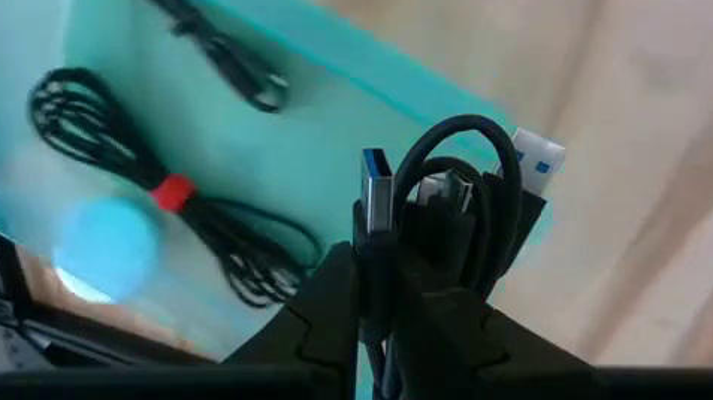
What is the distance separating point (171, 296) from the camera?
1.188 feet

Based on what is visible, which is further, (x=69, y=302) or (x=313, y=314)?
(x=69, y=302)

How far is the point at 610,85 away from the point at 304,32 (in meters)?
0.15

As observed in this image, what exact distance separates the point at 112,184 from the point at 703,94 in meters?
0.34

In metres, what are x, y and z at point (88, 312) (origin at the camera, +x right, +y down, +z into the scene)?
(-0.231, 0.097, 0.406)

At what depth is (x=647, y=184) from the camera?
25.6cm

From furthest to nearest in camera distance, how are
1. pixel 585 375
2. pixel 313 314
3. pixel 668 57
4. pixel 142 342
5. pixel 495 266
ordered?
1. pixel 142 342
2. pixel 668 57
3. pixel 495 266
4. pixel 313 314
5. pixel 585 375

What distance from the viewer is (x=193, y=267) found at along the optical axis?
1.112 feet

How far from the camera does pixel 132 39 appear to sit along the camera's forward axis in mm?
262

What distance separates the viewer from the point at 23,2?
0.868 ft

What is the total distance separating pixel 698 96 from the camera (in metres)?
0.23

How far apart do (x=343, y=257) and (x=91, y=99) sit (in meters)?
0.25

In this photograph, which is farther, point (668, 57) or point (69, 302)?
point (69, 302)

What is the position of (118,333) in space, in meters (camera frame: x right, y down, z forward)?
(-0.204, 0.115, 0.407)

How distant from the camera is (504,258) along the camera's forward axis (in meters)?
0.12

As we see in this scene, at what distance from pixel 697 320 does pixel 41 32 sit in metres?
0.42

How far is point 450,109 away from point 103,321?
34.3 cm

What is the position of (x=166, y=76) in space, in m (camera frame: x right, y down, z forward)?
(-0.109, -0.071, 0.270)

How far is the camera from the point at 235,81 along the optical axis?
0.838 ft

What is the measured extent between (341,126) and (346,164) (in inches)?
0.92

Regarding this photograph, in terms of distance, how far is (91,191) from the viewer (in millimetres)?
322

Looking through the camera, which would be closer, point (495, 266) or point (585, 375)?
point (585, 375)

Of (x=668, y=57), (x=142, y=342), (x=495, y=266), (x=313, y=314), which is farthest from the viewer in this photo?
(x=142, y=342)
